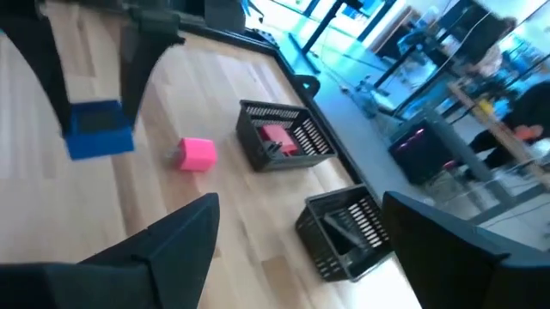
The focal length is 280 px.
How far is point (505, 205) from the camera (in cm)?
261.9
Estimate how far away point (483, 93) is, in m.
2.829
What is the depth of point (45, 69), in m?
0.152
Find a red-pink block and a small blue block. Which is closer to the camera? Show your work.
Red-pink block: at (198, 149), depth ≈ 33.9 cm
Small blue block: at (100, 136), depth ≈ 16.1 cm
Compare the depths: 16.1 < 33.9
Closer: small blue block
